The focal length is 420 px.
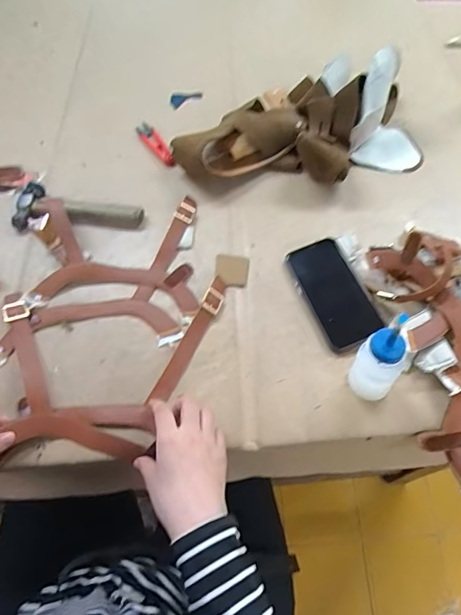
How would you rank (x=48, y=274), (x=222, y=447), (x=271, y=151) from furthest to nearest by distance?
1. (x=271, y=151)
2. (x=48, y=274)
3. (x=222, y=447)

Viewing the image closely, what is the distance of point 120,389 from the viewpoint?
518mm

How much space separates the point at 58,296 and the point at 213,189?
268 millimetres

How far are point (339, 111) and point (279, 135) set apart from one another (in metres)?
0.100

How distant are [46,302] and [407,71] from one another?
0.762 metres

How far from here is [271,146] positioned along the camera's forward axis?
2.203ft

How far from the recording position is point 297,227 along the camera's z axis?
61.0cm

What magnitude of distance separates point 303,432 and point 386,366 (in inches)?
5.00

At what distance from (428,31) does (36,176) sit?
820 mm

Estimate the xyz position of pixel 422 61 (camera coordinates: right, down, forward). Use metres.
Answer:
(0.385, -0.493, 0.806)

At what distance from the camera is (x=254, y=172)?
661mm

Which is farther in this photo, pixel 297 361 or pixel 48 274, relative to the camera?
pixel 48 274

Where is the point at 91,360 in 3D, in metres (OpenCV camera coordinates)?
(-0.168, 0.065, 0.541)

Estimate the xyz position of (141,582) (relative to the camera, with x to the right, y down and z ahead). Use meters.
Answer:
(-0.089, 0.283, 0.455)

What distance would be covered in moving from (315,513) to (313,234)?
787 mm

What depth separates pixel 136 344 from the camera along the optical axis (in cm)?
54.5

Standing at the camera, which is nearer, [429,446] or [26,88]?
[429,446]

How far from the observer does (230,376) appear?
1.718ft

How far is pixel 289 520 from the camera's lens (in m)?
1.055

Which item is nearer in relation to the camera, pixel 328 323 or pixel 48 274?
pixel 328 323

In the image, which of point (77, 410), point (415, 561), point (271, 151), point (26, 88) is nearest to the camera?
point (77, 410)

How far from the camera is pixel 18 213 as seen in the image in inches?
25.29

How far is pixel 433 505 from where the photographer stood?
3.373ft
